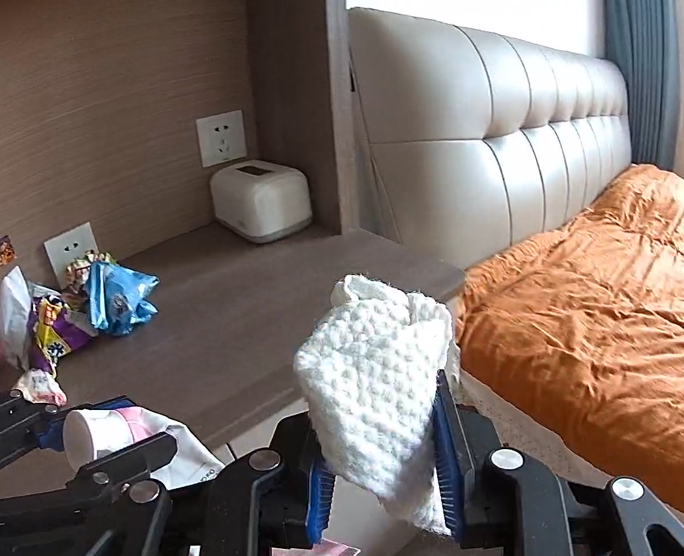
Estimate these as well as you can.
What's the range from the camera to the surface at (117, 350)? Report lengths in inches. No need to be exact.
15 in

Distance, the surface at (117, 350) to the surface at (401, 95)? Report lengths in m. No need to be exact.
0.62 m

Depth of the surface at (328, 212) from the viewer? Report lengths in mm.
589 mm

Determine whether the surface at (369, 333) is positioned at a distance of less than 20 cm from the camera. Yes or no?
Yes

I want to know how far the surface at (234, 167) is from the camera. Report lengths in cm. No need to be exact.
63 cm

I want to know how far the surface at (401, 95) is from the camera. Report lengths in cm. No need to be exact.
68 cm

